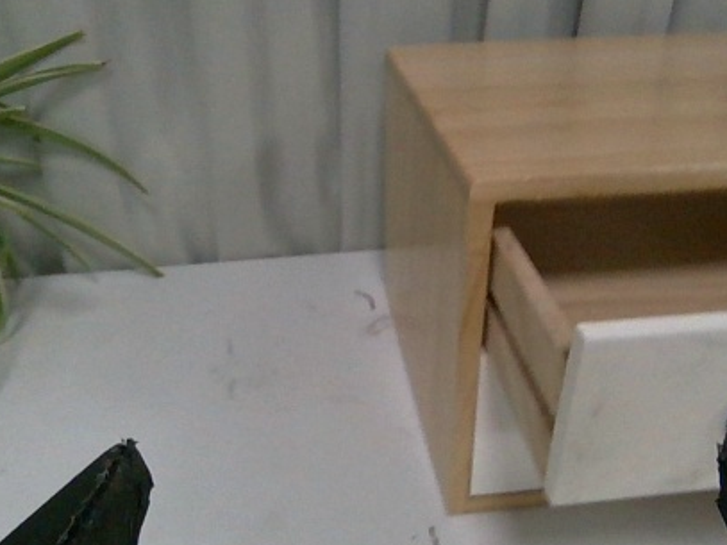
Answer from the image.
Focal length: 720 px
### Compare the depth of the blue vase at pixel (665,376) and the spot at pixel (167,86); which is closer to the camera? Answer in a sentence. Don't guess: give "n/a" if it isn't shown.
n/a

